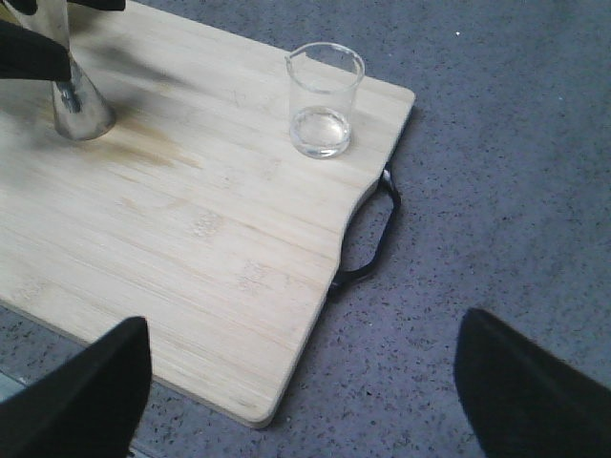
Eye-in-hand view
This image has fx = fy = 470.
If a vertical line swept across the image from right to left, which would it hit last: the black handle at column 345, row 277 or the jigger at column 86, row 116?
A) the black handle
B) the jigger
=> B
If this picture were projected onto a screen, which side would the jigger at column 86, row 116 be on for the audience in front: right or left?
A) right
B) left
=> B
